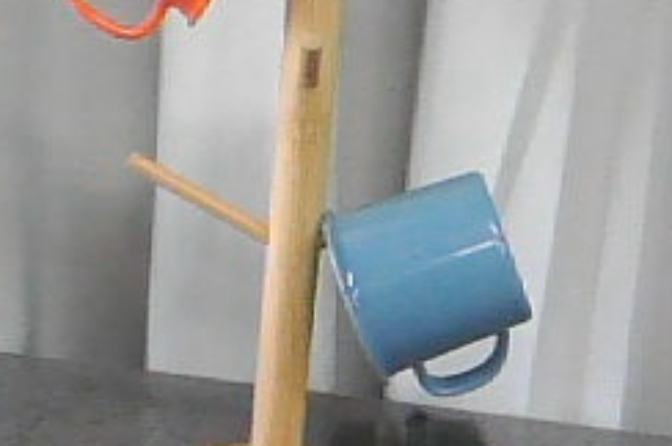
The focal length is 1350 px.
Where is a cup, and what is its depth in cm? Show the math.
Pixel: (425, 276)
Endpoints: (350, 318), (512, 264)
Size in pixels = sqrt((512 - 350)^2 + (318 - 264)^2) = 171 px
Actual size ≈ 6.7 cm
Distance from the camera = focal length * actual size / size in pixels = 1350 * 6.7 / 171 = 52.9 cm
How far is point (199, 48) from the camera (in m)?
0.69
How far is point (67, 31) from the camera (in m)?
0.71
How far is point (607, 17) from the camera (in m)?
0.65
